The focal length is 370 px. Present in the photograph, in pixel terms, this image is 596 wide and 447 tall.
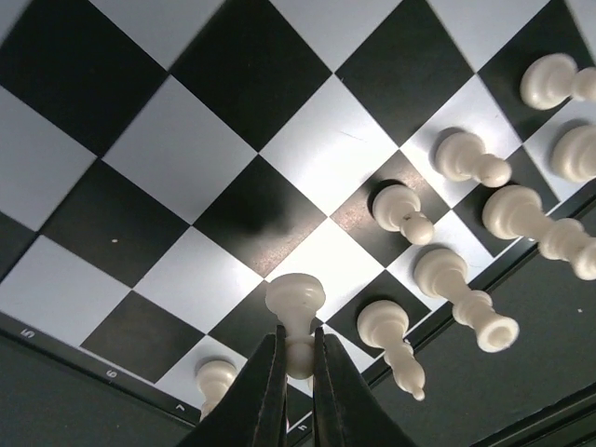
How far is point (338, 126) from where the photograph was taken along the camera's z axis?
0.110 metres

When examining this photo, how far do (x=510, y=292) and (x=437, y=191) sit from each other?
83mm

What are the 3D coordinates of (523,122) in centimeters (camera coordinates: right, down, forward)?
(7.4, -3.4, 11.9)

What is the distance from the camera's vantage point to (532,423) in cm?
21.8

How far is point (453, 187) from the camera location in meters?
0.125

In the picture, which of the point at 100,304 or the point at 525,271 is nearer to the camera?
the point at 100,304

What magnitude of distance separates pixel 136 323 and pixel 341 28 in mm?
116

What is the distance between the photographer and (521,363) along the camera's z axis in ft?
0.641

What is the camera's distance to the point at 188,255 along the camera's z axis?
120 millimetres

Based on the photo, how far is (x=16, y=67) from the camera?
0.091 m

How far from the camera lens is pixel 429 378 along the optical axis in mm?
187

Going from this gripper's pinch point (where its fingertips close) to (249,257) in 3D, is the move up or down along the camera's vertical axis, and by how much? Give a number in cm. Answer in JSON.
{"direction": "up", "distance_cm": 2.2}

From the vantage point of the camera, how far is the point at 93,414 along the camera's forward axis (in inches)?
6.31

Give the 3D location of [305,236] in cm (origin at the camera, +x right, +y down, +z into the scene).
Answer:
(0.2, 0.3, 12.4)

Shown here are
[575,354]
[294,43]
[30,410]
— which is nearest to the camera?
[294,43]

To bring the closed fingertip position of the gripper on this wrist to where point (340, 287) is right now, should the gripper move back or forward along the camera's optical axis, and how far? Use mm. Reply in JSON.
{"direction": "forward", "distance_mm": 39}

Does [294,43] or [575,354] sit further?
[575,354]

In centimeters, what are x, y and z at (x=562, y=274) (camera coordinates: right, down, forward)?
(12.5, 2.3, 17.2)

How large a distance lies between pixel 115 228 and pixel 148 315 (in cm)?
3.4

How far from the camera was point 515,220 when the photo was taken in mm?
121

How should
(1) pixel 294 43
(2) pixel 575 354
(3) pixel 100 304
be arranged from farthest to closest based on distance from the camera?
(2) pixel 575 354
(3) pixel 100 304
(1) pixel 294 43

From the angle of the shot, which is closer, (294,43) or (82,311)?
(294,43)

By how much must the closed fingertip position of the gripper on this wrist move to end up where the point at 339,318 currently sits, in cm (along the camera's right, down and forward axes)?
(1.5, 0.3, 4.6)

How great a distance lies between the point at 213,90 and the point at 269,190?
33 mm

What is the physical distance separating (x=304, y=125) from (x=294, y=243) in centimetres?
3.9

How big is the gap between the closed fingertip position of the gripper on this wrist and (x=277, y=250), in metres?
0.039

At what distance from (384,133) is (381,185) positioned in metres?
0.017
